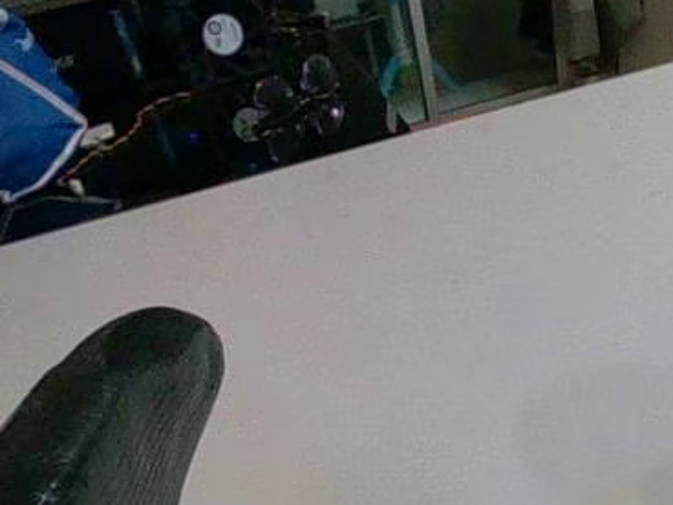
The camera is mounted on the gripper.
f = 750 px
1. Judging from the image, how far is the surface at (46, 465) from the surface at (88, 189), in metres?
~0.737 m
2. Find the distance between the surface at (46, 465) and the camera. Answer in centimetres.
~6.5 cm
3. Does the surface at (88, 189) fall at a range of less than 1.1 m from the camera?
yes
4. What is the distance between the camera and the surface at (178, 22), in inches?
~36.3 in
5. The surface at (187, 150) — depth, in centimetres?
~95.1 cm
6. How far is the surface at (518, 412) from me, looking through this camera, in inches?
~11.9 in
